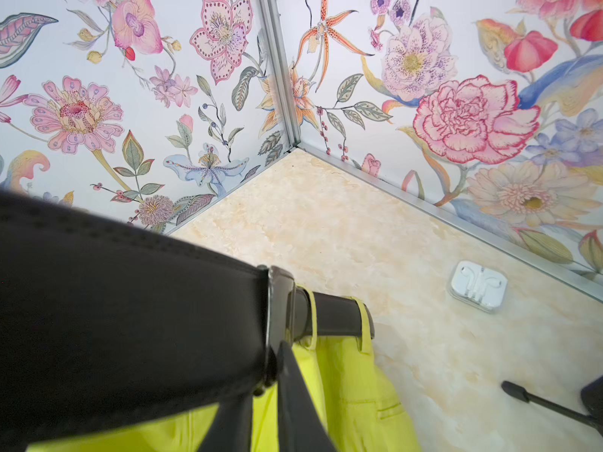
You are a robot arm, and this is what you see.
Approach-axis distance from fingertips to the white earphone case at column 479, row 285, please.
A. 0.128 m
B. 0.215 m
B.
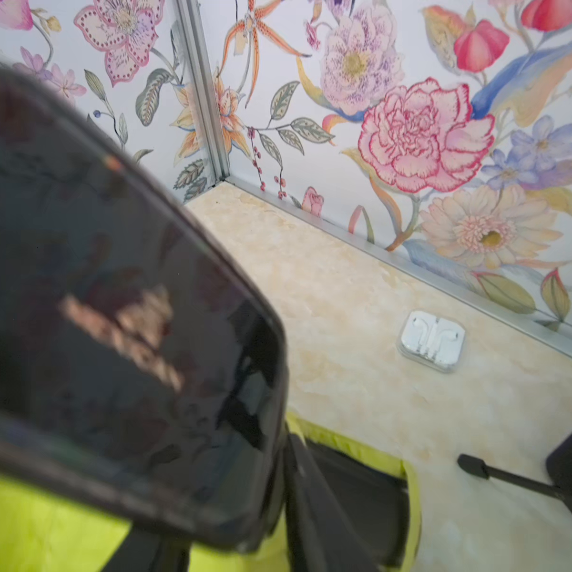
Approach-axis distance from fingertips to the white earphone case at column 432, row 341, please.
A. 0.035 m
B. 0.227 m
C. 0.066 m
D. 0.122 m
B.
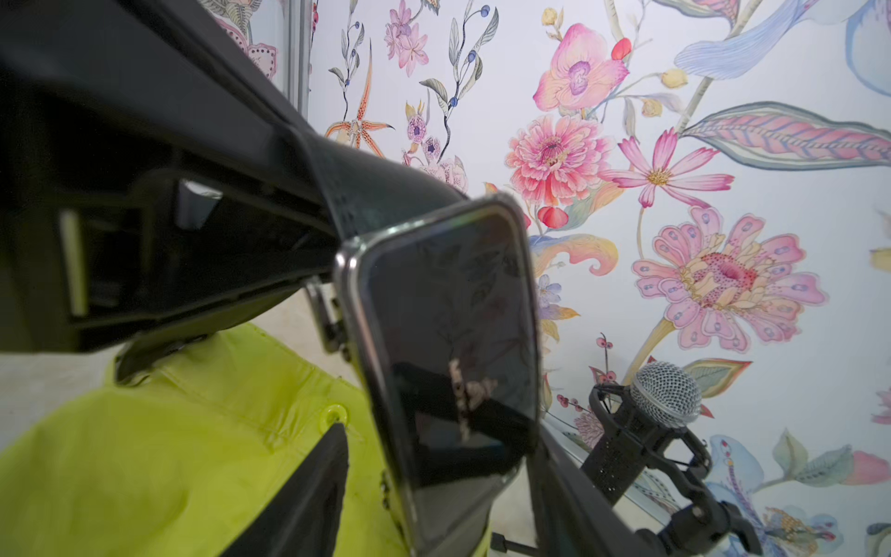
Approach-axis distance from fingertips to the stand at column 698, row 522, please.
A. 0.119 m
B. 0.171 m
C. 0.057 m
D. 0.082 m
C.
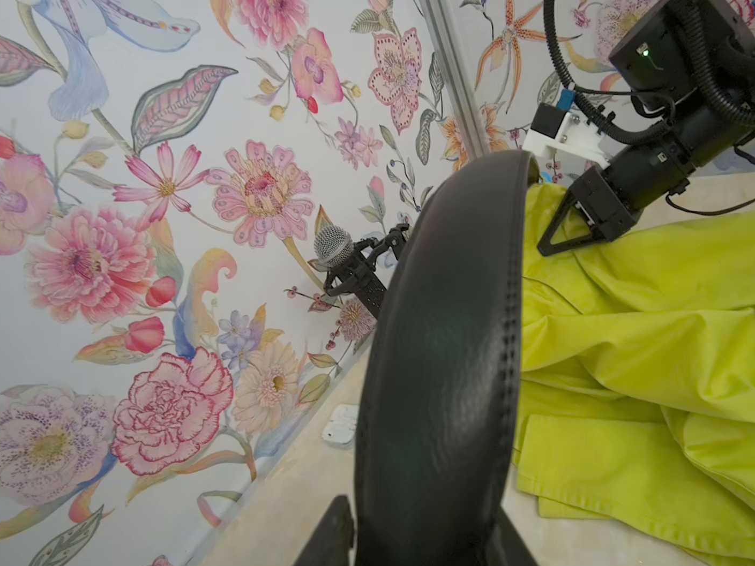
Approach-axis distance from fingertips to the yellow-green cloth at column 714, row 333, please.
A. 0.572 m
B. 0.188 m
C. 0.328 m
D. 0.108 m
B.
